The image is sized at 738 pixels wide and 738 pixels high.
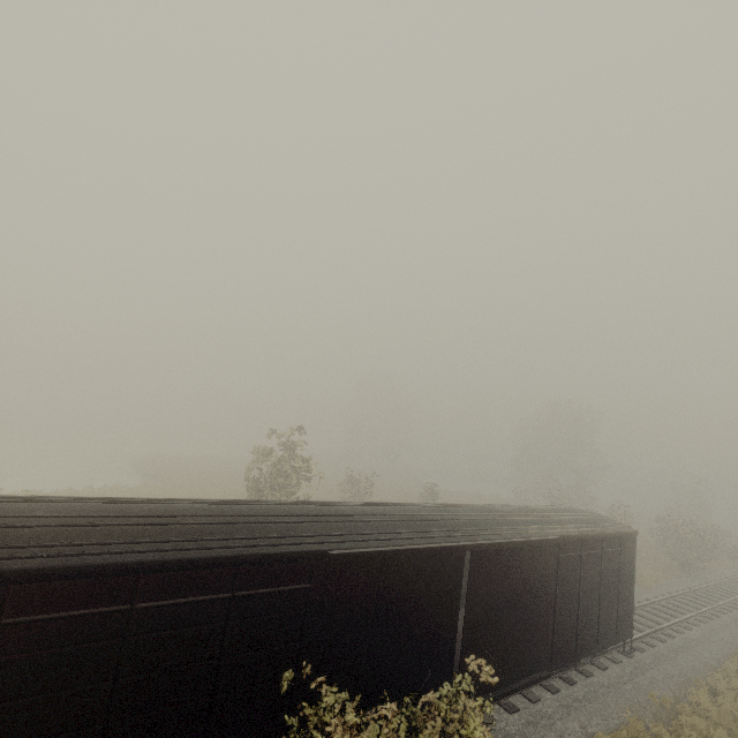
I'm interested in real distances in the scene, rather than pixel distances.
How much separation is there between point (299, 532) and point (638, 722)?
1161 centimetres

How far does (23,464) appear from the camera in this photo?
112ft

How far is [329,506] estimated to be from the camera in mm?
8852

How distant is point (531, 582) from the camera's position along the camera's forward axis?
32.6ft

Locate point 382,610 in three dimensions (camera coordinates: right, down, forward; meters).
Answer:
(0.26, 4.72, 7.20)

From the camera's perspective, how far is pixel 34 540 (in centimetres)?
489

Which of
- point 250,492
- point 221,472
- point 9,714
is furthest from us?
point 221,472

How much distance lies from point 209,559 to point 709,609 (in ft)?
89.8

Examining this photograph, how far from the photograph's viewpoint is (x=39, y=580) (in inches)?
175

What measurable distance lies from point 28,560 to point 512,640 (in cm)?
1026

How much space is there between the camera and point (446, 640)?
319 inches

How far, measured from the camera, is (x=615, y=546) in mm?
12680

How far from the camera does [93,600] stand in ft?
15.6

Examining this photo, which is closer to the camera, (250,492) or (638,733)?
(638,733)

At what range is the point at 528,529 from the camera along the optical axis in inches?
413

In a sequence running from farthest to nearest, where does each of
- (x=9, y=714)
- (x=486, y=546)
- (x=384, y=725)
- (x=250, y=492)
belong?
1. (x=250, y=492)
2. (x=486, y=546)
3. (x=384, y=725)
4. (x=9, y=714)

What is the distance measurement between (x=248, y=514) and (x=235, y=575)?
4.81ft

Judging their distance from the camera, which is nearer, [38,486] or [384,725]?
[384,725]

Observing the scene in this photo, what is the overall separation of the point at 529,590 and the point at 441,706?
5.21m

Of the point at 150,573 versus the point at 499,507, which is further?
the point at 499,507
